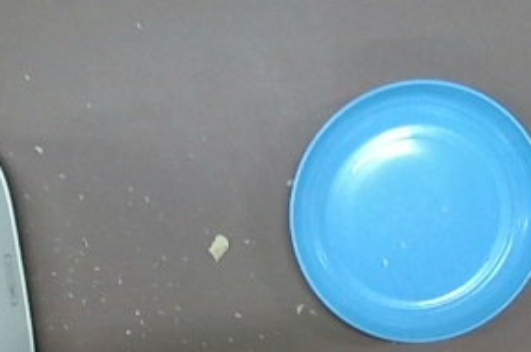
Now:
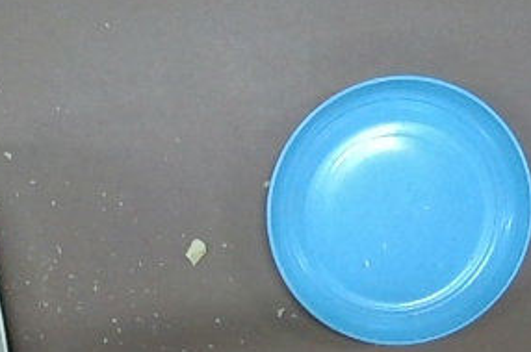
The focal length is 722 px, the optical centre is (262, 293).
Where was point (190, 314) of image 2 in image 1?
[211, 308]
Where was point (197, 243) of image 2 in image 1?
[220, 239]
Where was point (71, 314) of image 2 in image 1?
[95, 305]
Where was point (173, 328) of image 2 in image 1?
[194, 322]
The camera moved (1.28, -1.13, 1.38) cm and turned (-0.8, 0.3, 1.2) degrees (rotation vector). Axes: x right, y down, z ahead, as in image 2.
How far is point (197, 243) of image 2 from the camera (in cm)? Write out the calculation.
In image 1: (220, 239)
Lens distortion: small
Without the rotation = (220, 239) rotated by (0.8, -0.3, -1.2) degrees = (215, 230)
Parallax in x = 215 - 197 = 18 px
Pixels from centre = 215 - 262 = -47 px
Depth = (focal length * move right - pixels from centre * move ahead) / parallax = (722 * 1.28 - (-47) * 1.38) / 18 = (924.16 - (-64.86)) / 18 = 989.02 / 18 = 54.9 cm
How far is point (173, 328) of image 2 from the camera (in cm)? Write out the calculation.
In image 1: (194, 322)
Lens distortion: small
Without the rotation = (194, 322) rotated by (0.8, -0.3, -1.2) degrees = (191, 313)
Parallax in x = 191 - 173 = 18 px
Pixels from centre = 191 - 262 = -71 px
Depth = (focal length * move right - pixels from centre * move ahead) / parallax = (722 * 1.28 - (-71) * 1.38) / 18 = (924.16 - (-97.98)) / 18 = 1022.14 / 18 = 56.8 cm
